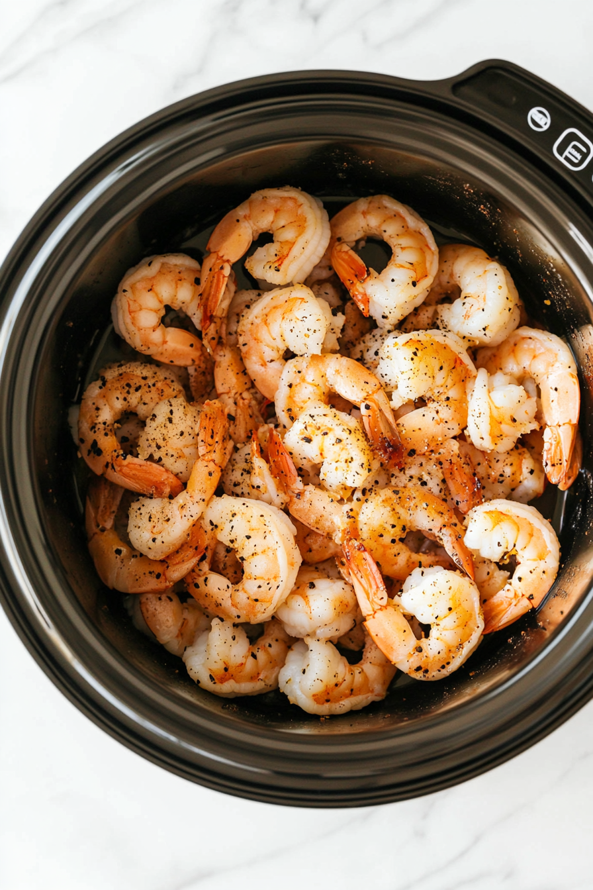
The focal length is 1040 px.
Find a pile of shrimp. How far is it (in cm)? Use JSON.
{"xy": [326, 453], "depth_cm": 39.3}
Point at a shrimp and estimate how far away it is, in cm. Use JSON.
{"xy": [552, 392], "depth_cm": 40.1}
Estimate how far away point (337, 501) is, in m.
0.402
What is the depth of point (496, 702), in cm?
35.8
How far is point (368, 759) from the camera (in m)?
0.352
